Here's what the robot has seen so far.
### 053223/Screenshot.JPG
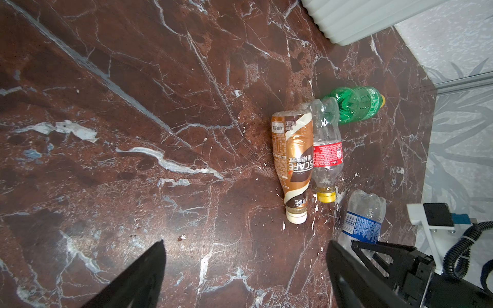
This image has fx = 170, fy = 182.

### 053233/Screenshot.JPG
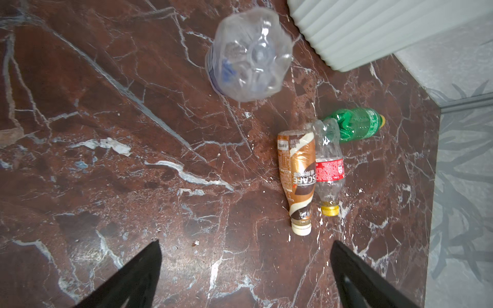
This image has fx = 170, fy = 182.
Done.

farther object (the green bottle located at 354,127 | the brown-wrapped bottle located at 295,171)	the green bottle
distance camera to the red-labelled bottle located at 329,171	11.3 inches
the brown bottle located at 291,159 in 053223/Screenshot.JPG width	2.1 inches
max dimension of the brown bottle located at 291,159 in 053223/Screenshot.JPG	6.6 inches
